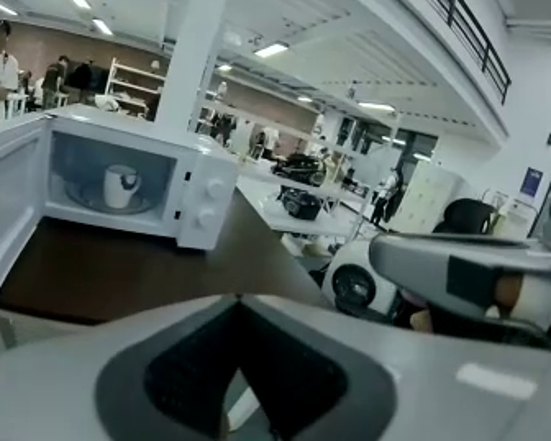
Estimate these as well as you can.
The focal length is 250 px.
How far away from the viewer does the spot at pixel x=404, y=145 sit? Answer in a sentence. The z-distance from the camera to the spot at pixel x=404, y=145 is 538 centimetres.
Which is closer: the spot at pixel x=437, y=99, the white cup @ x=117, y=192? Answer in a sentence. Comparing the spot at pixel x=437, y=99 and the white cup @ x=117, y=192, the smaller distance from the camera belongs to the white cup @ x=117, y=192.
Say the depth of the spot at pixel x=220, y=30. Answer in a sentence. From where the picture was taken, the spot at pixel x=220, y=30 is about 123 centimetres away.
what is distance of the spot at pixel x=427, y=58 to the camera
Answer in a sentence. The depth at the spot at pixel x=427, y=58 is 193 centimetres.
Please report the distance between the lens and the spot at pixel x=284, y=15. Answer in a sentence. The camera is separated from the spot at pixel x=284, y=15 by 239 centimetres.
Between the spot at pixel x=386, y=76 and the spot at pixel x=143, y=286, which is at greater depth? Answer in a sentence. For the spot at pixel x=386, y=76 versus the spot at pixel x=143, y=286, the deeper object is the spot at pixel x=386, y=76.
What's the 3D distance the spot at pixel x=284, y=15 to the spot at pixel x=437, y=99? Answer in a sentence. The segment joining the spot at pixel x=284, y=15 and the spot at pixel x=437, y=99 has a length of 281 centimetres.
